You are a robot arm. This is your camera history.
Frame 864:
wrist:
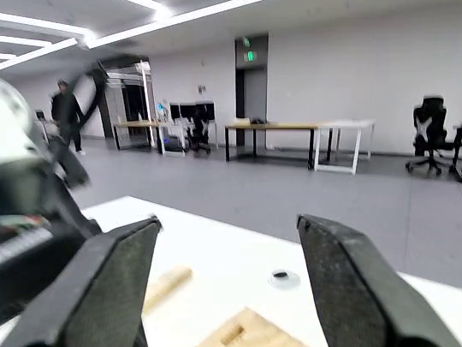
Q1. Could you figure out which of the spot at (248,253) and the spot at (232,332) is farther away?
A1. the spot at (248,253)

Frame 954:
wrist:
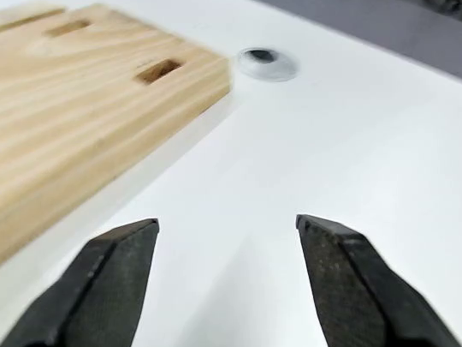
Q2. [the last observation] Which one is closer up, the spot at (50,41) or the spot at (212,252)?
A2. the spot at (212,252)

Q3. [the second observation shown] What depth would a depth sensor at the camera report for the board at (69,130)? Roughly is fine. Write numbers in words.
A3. seventeen centimetres

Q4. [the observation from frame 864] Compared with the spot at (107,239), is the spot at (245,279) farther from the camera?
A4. yes

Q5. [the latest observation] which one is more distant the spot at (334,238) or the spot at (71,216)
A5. the spot at (71,216)

